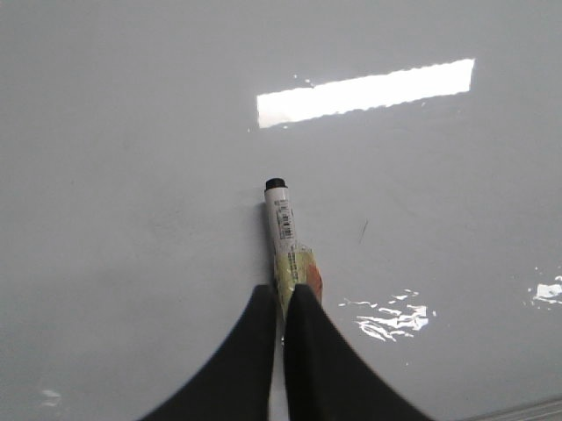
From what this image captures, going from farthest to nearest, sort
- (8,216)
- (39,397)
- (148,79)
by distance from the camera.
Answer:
(148,79), (8,216), (39,397)

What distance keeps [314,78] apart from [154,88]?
0.382 feet

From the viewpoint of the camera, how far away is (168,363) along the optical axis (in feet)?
0.888

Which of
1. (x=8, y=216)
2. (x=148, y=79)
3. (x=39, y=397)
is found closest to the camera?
(x=39, y=397)

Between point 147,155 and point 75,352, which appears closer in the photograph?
point 75,352

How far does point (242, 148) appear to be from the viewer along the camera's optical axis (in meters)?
0.306

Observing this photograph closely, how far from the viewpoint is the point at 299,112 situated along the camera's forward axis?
0.314m

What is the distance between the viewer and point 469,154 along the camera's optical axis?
31.0 centimetres

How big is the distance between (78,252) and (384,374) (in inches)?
8.29

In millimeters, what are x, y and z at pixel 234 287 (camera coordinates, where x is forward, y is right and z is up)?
(284, -31, -62)

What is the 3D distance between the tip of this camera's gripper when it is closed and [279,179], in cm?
16.9

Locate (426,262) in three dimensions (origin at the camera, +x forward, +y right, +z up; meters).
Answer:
(0.291, 0.097, -0.047)

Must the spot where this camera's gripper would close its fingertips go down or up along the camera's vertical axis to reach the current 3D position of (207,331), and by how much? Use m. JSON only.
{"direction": "down", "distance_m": 0.055}

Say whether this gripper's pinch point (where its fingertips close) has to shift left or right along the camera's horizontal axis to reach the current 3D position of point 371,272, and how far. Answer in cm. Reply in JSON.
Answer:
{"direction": "right", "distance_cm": 6.0}

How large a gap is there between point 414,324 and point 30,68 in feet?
1.044

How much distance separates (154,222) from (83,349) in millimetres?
88

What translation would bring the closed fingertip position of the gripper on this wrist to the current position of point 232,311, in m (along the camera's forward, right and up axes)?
(0.164, -0.031, -0.044)

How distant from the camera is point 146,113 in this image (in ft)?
1.012

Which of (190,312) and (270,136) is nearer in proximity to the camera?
(190,312)

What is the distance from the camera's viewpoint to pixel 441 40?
0.330 m

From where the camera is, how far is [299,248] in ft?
0.904

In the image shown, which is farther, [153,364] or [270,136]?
[270,136]

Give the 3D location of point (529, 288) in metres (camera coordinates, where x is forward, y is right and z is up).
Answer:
(0.286, 0.162, -0.062)

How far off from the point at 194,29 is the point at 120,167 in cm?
11.7

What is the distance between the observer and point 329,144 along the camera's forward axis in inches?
12.17

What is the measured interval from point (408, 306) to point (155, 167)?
0.194m

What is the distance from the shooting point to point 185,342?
274mm
